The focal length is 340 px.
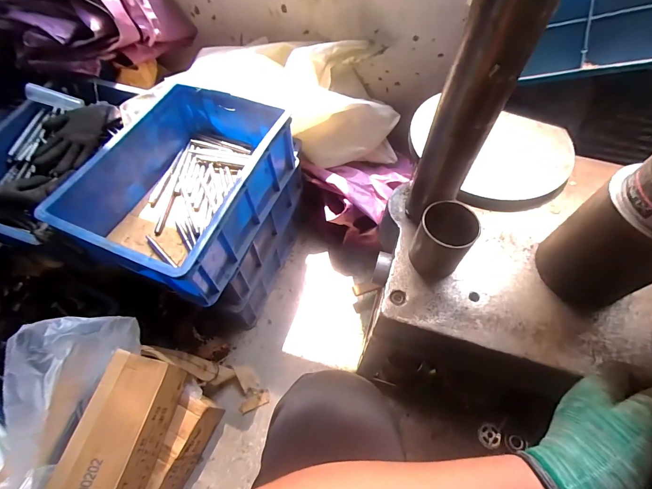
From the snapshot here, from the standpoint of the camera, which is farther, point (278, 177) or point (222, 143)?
point (222, 143)

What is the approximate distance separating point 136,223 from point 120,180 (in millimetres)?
90

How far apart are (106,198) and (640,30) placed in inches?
36.34

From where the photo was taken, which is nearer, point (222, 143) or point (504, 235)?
point (504, 235)

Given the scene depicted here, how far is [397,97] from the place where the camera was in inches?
39.63

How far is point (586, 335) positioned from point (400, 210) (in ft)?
0.945

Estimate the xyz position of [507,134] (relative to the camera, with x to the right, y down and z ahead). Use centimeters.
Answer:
(31.6, -19.2, 58.9)

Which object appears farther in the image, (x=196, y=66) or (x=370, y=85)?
(x=370, y=85)

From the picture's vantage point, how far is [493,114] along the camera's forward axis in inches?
13.84

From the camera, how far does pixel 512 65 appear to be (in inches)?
12.01

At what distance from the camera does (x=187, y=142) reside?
79.6 cm

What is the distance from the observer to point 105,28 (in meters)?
0.703

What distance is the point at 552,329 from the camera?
42.7 cm

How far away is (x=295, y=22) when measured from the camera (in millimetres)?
926

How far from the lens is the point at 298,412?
36.4cm

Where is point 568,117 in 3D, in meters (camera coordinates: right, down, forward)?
(0.474, -0.248, 0.658)

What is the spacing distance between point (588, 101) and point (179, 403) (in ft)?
3.293

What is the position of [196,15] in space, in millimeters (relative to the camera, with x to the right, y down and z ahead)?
(-374, -664, 980)

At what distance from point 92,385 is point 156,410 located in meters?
0.114

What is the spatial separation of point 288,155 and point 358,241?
13.24 inches

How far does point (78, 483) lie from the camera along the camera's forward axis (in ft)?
1.637

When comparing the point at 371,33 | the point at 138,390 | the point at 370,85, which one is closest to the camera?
the point at 138,390

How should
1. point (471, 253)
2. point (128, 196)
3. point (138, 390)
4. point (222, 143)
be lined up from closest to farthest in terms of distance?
point (471, 253)
point (138, 390)
point (128, 196)
point (222, 143)
